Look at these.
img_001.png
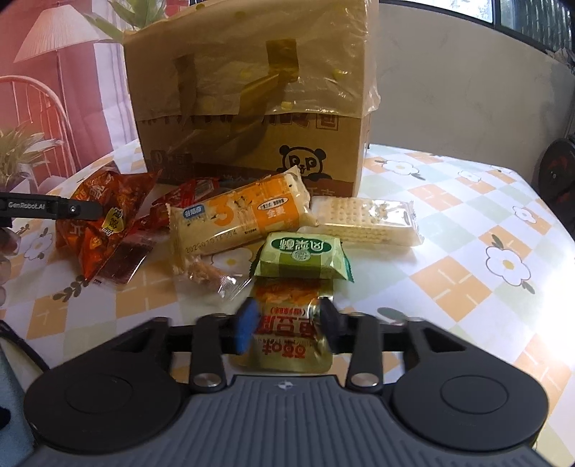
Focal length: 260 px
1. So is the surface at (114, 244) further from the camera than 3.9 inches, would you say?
yes
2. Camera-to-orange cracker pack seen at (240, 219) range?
About 8.2 inches.
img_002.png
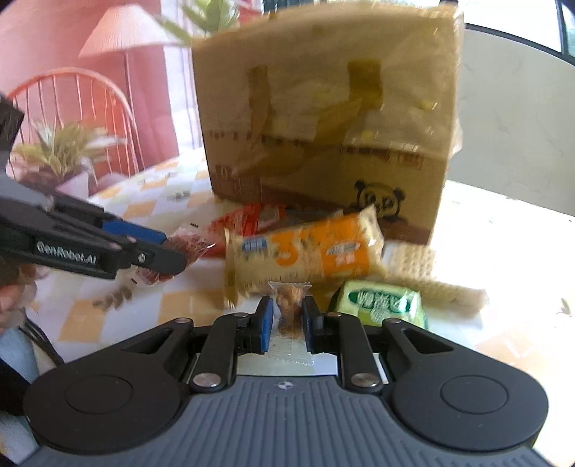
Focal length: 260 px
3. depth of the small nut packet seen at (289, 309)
Around 5.3 inches.
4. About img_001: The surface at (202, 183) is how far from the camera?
I'd estimate 10.8 inches.
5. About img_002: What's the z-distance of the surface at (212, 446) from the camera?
Maybe 1.4 inches.
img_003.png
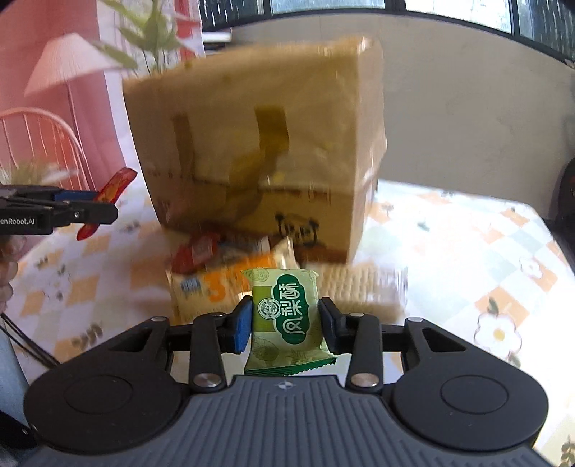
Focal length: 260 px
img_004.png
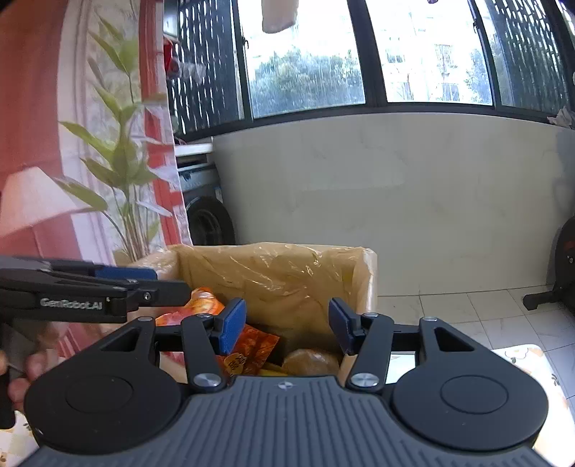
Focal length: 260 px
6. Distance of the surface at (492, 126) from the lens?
About 38.7 inches from the camera.
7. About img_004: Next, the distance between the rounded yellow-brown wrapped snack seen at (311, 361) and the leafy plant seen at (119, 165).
It comes to 25.9 inches.
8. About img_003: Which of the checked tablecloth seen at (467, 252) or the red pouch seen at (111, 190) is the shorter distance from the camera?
The red pouch is the nearer one.
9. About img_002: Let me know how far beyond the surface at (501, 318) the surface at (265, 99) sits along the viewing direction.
The surface at (265, 99) sits 3.1 inches further back.
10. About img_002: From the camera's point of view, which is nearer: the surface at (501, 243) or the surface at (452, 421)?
The surface at (452, 421) is nearer the lens.
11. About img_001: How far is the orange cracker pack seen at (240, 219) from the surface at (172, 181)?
Roughly 7.6 inches.
